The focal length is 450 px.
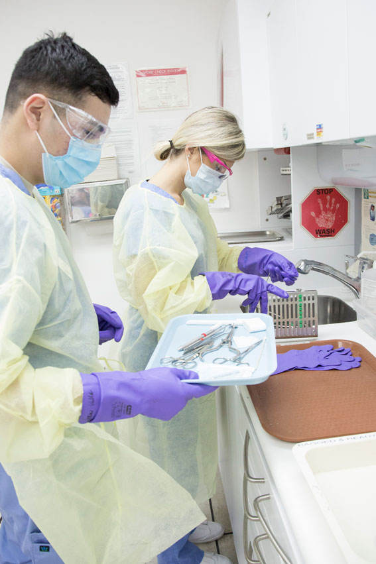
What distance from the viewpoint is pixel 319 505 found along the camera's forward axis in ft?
2.24

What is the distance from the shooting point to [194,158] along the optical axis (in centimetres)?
140

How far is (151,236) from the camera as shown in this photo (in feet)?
4.18

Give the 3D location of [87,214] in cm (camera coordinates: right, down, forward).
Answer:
(-54, -37, 242)

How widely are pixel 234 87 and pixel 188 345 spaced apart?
1369 millimetres

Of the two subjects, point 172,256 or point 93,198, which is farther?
point 93,198

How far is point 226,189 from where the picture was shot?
2.50m

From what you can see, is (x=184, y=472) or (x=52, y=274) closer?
(x=52, y=274)

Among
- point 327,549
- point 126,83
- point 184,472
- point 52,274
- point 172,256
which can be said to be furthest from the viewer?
point 126,83

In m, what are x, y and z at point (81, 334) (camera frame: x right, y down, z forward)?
(-0.23, 0.11, 0.96)

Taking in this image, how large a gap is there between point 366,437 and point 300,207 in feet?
4.19

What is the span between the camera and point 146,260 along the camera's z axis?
126 cm

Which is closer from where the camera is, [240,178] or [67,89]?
[67,89]

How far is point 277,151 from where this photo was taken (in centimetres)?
209

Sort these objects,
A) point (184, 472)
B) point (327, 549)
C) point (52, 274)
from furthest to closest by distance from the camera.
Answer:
1. point (184, 472)
2. point (52, 274)
3. point (327, 549)

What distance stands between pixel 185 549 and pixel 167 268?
3.21 ft

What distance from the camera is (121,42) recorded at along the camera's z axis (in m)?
2.33

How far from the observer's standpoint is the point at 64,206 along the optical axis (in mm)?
2455

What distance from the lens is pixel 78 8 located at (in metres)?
2.28

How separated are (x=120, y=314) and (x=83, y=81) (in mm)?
1700

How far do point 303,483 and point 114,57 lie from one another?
225 cm

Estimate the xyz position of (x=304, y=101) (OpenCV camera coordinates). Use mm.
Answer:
(369, -575, 1424)

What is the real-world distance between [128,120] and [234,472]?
6.01 ft
